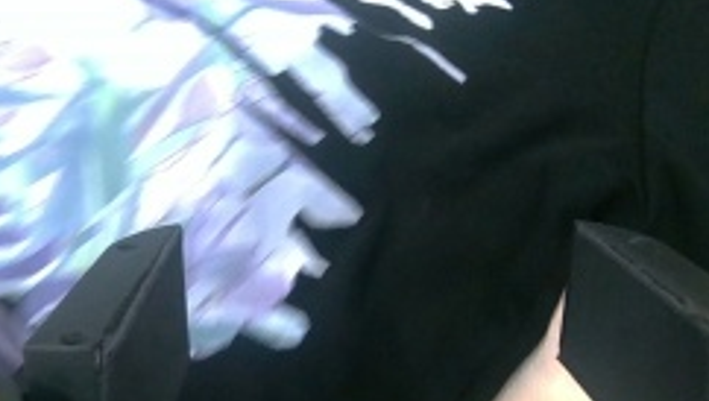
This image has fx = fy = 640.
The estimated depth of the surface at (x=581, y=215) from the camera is 0.17 metres.
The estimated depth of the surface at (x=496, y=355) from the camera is 0.15 metres.
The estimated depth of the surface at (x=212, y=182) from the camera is 0.17 metres.
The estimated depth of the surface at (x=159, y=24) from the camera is 0.19 metres.
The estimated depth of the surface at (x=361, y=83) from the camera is 0.19 metres.
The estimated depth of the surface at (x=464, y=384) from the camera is 0.15 metres.
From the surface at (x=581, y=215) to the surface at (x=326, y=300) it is 0.07 metres.
